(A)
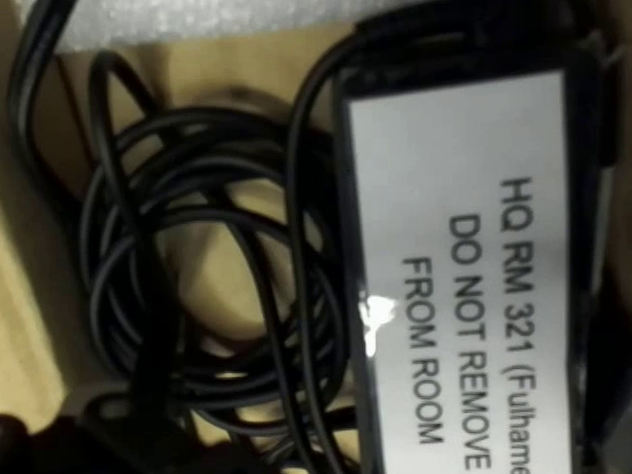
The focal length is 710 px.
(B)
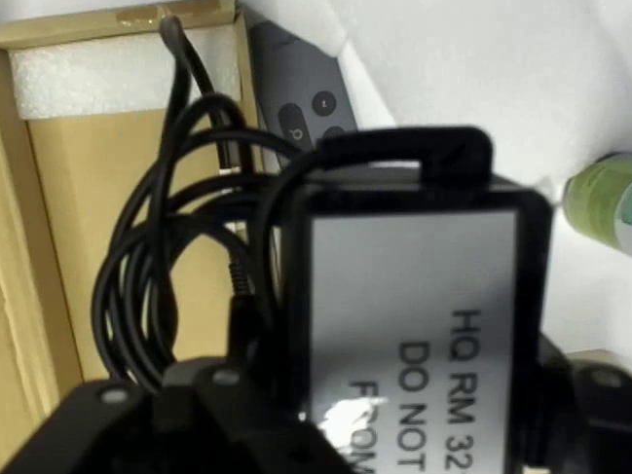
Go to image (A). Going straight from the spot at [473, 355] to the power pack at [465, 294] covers 1.4 centimetres.
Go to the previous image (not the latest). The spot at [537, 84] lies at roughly 12.7 centimetres from the camera.
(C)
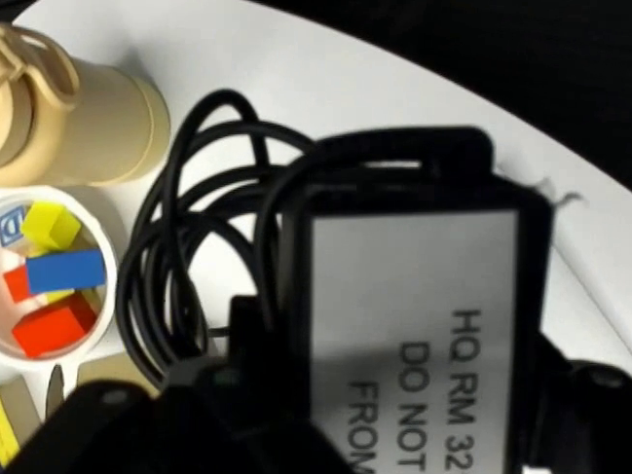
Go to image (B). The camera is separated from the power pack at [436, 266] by 13.4 centimetres.
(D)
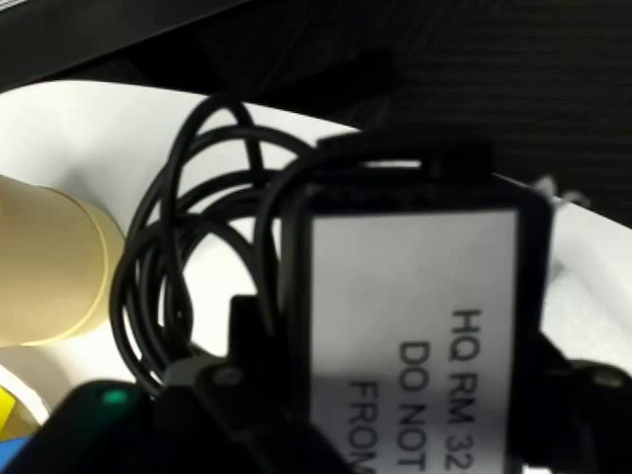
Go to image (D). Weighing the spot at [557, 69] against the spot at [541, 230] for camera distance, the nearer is the spot at [541, 230].
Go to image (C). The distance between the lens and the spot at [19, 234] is 58.2 centimetres.
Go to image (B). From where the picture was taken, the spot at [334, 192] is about 13.3 centimetres away.
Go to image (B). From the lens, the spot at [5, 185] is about 33.2 centimetres away.
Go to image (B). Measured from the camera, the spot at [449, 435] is 14.3 centimetres away.
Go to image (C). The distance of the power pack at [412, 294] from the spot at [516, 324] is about 2.1 centimetres.
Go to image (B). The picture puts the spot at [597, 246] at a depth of 43.2 centimetres.
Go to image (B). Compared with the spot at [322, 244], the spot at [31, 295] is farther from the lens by 21.1 centimetres.
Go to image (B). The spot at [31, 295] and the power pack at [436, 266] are 26.5 centimetres apart.
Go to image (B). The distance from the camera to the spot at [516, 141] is 40.4 centimetres.
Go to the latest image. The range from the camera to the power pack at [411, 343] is 14.1 centimetres.
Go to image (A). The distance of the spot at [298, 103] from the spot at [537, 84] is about 4.6 centimetres.
